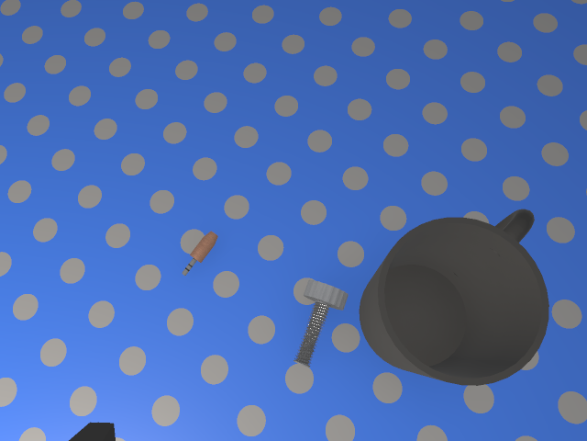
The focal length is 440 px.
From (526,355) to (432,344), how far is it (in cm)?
10.9

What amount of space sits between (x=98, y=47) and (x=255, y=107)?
0.511ft

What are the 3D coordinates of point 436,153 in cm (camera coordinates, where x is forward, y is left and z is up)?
(33.7, -11.0, 5.1)

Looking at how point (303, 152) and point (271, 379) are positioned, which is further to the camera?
point (303, 152)

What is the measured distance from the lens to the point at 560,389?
0.286 meters

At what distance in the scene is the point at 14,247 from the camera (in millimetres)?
339

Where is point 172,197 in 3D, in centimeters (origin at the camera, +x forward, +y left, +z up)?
(34.2, 9.4, 1.8)

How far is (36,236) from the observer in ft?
1.117

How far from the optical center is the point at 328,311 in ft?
1.015

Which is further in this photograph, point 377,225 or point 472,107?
point 472,107

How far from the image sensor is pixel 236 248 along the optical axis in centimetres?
32.7

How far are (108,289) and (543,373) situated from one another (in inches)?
12.13

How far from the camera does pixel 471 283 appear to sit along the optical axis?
0.274m

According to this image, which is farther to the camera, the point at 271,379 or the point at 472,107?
the point at 472,107

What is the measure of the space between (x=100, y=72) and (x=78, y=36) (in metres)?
0.046

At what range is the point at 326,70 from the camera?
364 millimetres

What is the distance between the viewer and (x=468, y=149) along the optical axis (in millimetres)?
336
